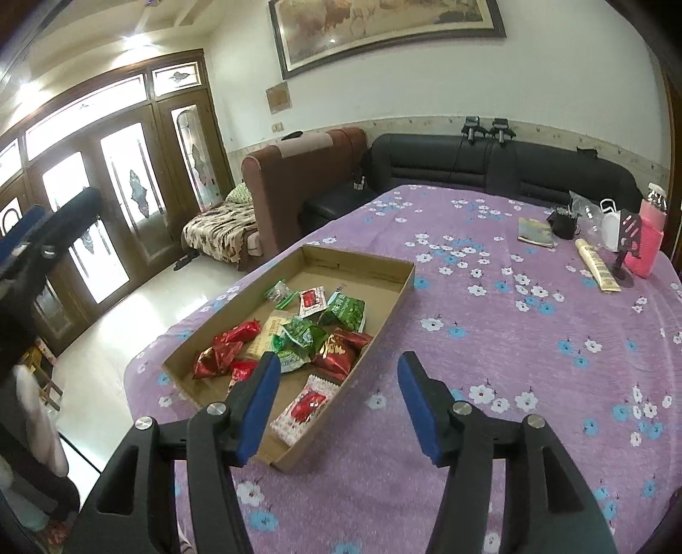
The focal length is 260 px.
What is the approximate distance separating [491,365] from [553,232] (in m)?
0.41

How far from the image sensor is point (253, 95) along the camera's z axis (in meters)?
2.11

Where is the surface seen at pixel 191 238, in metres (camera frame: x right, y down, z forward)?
(-1.479, -0.500, 2.270)

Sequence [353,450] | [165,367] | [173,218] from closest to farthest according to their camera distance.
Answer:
1. [353,450]
2. [165,367]
3. [173,218]

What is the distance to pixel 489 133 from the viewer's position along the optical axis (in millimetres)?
1171

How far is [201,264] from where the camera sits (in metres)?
2.40

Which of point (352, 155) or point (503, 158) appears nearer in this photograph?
point (503, 158)

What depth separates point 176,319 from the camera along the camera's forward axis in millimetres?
1723

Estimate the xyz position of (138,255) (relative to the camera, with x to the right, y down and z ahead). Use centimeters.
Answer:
(-223.9, -36.0, 226.7)

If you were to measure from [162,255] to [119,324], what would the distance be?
3.292 feet

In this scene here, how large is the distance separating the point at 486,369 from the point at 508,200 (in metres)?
0.54

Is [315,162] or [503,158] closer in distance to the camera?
[503,158]

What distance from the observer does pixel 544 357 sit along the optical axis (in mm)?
220

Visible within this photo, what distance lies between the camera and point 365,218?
575mm

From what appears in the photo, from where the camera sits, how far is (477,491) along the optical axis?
1.62 inches

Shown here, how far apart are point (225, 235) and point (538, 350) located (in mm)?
1961

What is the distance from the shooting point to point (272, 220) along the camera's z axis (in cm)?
139.7

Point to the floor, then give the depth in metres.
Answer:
[141, 315], 1.848 metres
